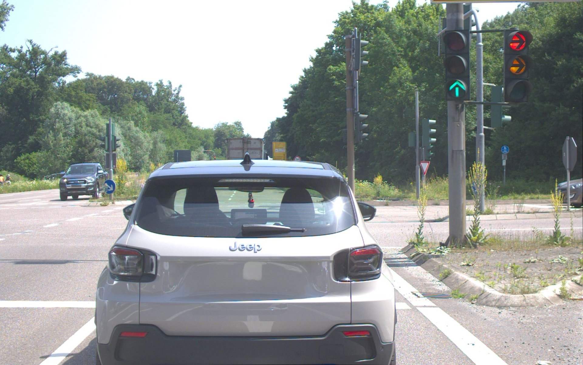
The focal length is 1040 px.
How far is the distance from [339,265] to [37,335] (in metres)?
4.49

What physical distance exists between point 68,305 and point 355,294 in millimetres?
6170

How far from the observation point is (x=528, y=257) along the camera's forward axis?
50.4 ft

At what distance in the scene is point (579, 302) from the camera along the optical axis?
11.3m

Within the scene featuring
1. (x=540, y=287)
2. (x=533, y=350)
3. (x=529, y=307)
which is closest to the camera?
(x=533, y=350)

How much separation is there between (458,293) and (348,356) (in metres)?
7.20

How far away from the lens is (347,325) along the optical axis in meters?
5.58

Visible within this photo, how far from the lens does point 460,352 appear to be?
8.54m

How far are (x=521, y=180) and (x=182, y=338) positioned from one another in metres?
52.9

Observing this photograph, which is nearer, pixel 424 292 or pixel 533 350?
pixel 533 350

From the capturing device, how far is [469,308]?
11.1 meters

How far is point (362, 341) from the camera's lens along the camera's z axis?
18.4 feet

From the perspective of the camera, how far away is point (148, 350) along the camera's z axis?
5537 millimetres

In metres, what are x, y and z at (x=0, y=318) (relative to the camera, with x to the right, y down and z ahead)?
(-2.83, 1.35, 10.18)

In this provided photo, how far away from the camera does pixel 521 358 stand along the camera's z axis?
8.31m

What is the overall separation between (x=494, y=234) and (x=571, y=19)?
37621 mm

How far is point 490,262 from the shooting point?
1474cm

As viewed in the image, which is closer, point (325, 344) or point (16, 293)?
point (325, 344)

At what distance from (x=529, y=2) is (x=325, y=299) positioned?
11.9m

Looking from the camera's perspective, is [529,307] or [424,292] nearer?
[529,307]

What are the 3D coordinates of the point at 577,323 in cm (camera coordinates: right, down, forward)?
(280, 139, 1009)

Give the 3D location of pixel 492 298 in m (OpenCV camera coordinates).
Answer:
(2.22, 1.30, 11.40)

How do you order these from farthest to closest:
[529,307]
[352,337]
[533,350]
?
1. [529,307]
2. [533,350]
3. [352,337]
